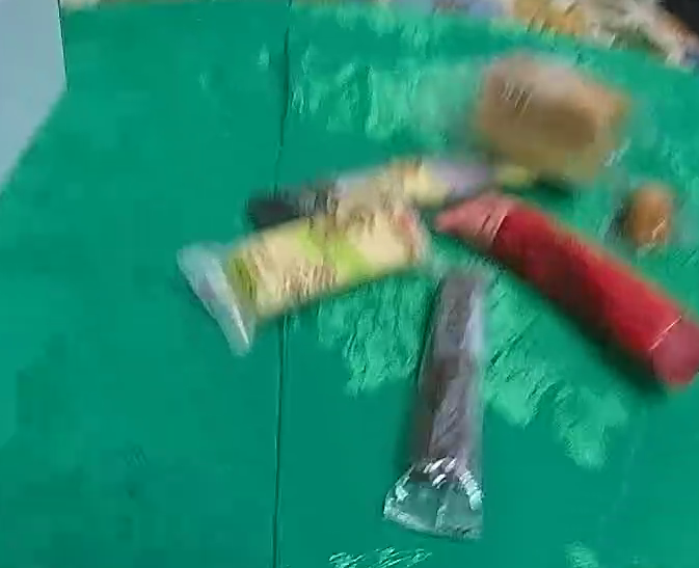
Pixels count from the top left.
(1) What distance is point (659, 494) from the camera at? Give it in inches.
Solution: about 8.2in
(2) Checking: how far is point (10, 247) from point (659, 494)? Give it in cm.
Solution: about 29.6cm
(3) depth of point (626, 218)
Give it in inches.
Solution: about 13.1in
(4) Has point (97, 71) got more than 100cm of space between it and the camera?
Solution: no
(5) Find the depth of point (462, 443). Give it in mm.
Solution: about 205mm
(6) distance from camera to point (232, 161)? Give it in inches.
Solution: about 13.3in
